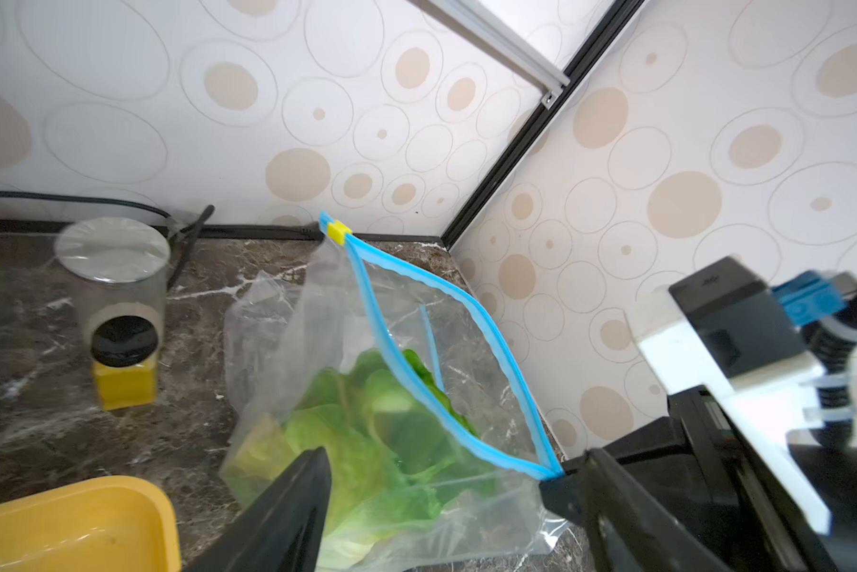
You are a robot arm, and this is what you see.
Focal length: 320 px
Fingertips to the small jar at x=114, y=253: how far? 34.7 cm
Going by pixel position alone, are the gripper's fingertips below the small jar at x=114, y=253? yes
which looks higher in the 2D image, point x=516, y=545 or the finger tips the finger tips
